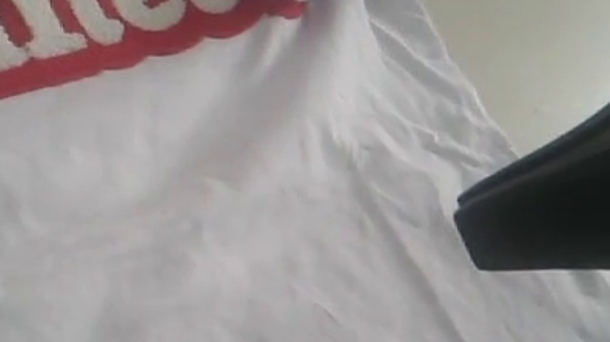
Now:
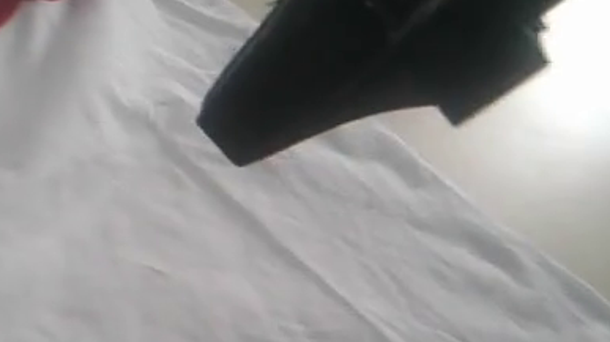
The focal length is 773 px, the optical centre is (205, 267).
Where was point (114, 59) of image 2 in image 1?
[334, 92]
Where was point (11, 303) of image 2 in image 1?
[197, 311]
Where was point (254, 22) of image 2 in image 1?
[470, 89]
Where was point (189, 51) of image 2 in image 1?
[402, 99]
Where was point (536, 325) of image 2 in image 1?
out of view
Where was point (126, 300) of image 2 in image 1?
[297, 336]
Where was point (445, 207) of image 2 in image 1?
out of view
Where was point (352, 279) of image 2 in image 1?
out of view
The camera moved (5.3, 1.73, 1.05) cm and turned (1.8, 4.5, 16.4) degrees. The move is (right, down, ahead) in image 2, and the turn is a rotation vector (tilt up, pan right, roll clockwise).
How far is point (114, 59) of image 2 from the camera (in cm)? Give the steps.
In image 1: (334, 92)
Lens distortion: small
Without the rotation = (334, 92) rotated by (-1.8, -4.5, -16.4) degrees = (222, 98)
Parallax in x = 222 − 114 = 108 px
Pixels from centre = 222 − 205 = 17 px
Depth = (focal length × move right − pixels from centre × move ahead) / parallax = (773 × 5.3 − 17 × 1.05) / 108 = (4096.9 − 17.85) / 108 = 4079.05 / 108 = 37.8 cm
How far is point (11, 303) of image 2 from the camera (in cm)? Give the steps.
In image 1: (197, 311)
Lens distortion: small
Without the rotation = (197, 311) rotated by (-1.8, -4.5, -16.4) degrees = (153, 344)
Parallax in x = 153 − 11 = 142 px
Pixels from centre = 153 − 205 = -52 px
Depth = (focal length × move right − pixels from centre × move ahead) / parallax = (773 × 5.3 − (-52) × 1.05) / 142 = (4096.9 − (-54.6)) / 142 = 4151.5 / 142 = 29.2 cm
